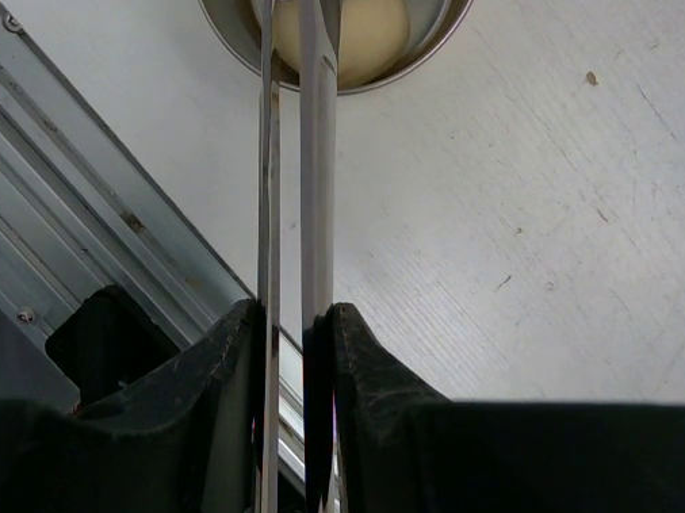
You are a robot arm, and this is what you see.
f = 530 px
Prompt: Do you need to move left to be aligned with the food located at (375, 26)? True or false?
Response: False.

Prompt: How far to go forward till I'm level with the food located at (375, 26), in centimeters? Digits only.
Response: 12.0

